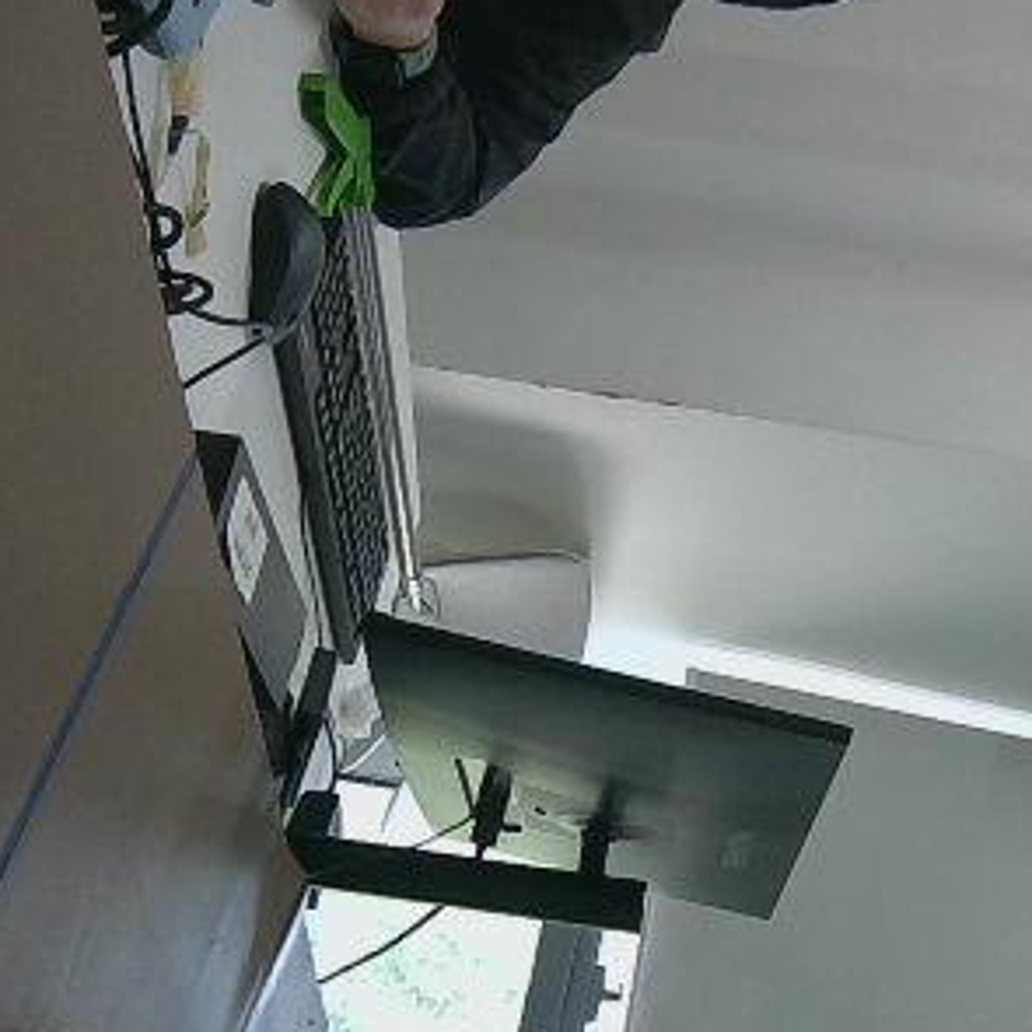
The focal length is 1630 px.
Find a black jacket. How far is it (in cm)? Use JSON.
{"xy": [550, 5], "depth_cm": 129.3}
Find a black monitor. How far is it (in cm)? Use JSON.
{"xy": [589, 774], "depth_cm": 115.5}
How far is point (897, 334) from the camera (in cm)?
244.5
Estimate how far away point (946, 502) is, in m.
2.435
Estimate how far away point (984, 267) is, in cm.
249.5
